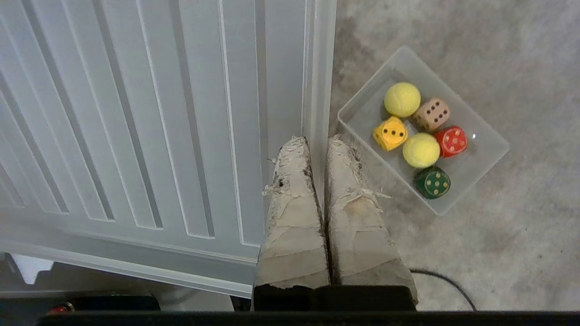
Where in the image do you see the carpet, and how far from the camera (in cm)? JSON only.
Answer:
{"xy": [499, 235], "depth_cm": 57.6}

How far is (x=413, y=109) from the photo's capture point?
0.524 metres

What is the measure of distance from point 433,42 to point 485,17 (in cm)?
10.8

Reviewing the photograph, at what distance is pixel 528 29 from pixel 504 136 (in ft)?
0.685

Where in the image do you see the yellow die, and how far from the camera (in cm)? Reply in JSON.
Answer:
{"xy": [389, 132], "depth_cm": 52.6}

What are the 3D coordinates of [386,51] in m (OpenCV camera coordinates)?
(0.188, -0.223, 0.574)

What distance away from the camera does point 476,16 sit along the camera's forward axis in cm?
56.2

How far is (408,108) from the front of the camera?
0.520m

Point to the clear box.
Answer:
(491, 152)

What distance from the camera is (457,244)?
580 millimetres

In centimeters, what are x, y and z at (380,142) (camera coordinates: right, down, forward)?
(16.9, -4.2, 55.4)

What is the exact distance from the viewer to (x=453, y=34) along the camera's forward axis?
566mm

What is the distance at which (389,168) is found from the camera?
1.910 feet

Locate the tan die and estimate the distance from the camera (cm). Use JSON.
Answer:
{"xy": [432, 113], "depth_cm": 52.4}

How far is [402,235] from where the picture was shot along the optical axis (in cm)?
58.6

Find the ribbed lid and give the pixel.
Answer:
[136, 113]

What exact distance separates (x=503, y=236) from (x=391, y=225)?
0.221 meters

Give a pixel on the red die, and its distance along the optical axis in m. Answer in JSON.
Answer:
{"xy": [451, 141], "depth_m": 0.517}

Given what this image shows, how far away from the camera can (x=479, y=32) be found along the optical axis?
563 millimetres

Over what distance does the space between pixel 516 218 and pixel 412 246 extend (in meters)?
0.210
